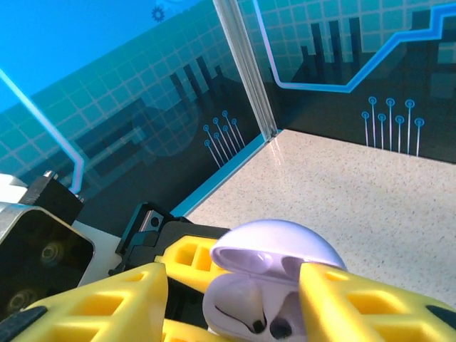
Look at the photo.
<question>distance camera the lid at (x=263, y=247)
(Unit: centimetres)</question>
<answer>9.0</answer>
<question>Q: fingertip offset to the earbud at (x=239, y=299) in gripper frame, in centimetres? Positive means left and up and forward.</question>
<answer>[-0.3, -1.5, +0.4]</answer>
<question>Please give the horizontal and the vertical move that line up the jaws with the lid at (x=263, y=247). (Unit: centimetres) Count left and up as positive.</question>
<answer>[-1.0, +1.1]</answer>
